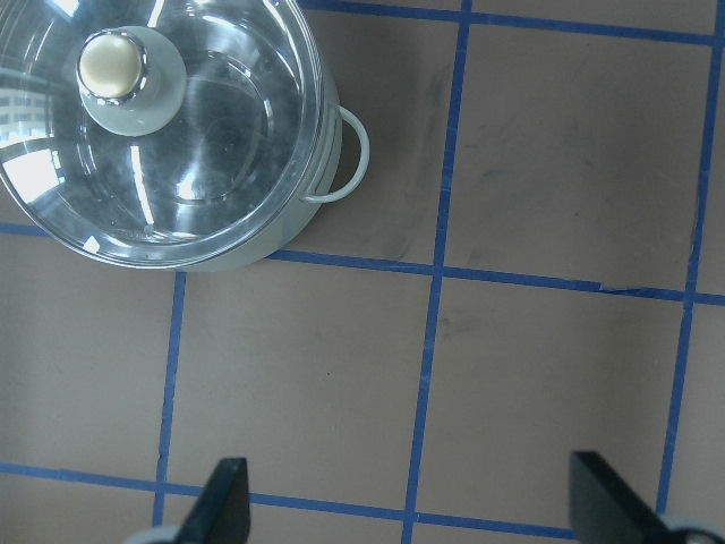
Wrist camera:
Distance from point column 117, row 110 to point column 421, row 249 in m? 0.282 m
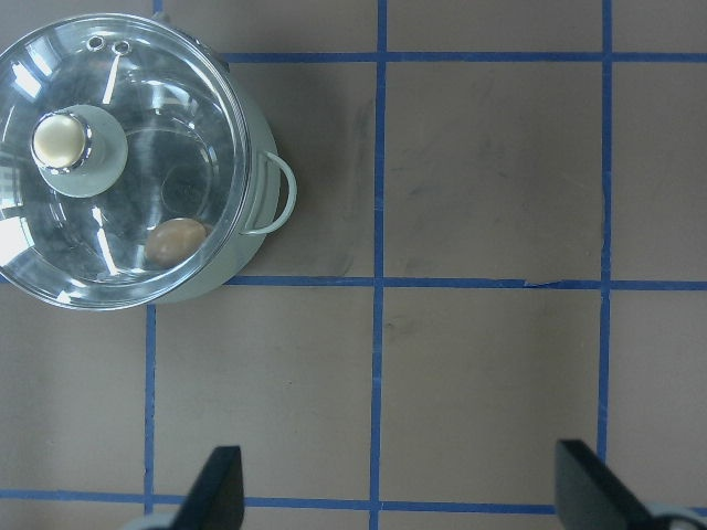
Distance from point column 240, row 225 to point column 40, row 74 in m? 0.214 m
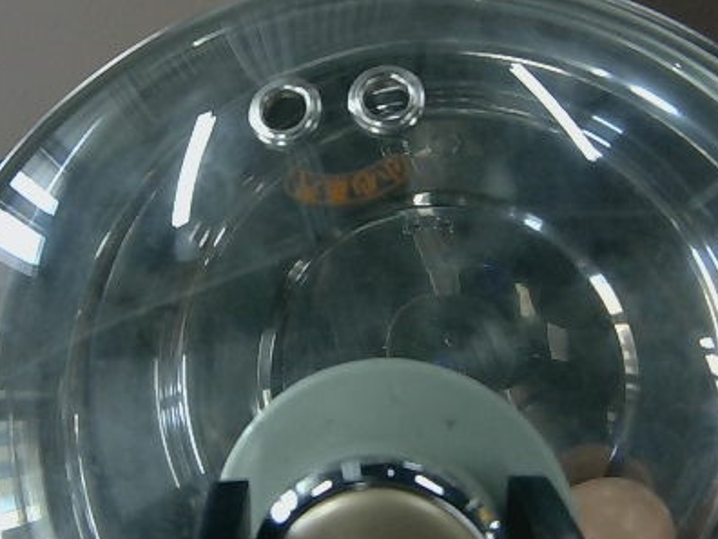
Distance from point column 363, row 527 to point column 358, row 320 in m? 0.150 m
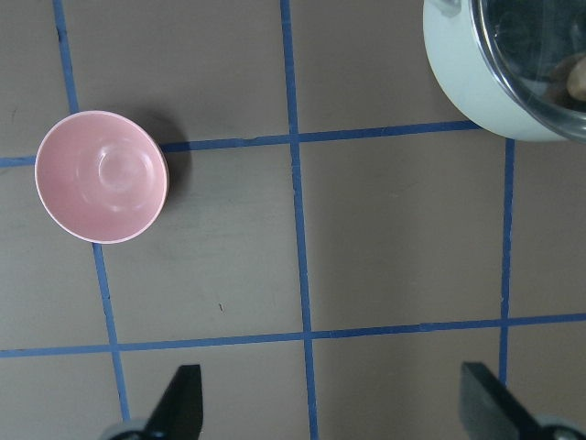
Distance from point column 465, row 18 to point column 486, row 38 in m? 0.023 m
